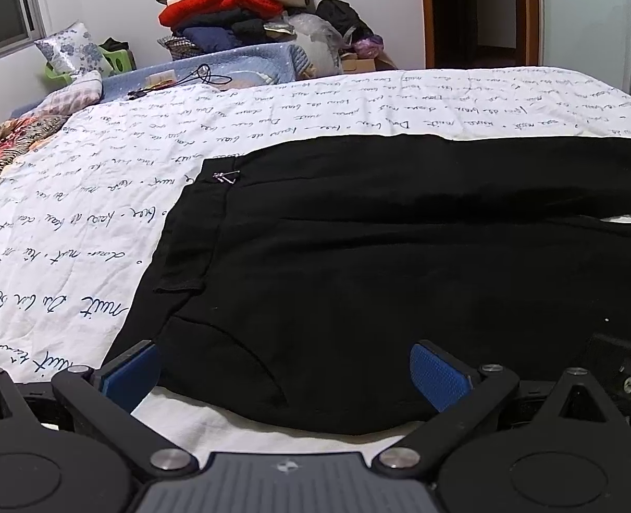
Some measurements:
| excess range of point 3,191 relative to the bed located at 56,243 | 0.179 meters. |
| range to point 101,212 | 0.419 meters. |
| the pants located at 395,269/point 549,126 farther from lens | Point 549,126. |
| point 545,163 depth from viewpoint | 0.370 meters. |
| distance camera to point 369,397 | 0.207 meters. |
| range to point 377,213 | 0.331 meters. |
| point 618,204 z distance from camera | 0.313 meters. |
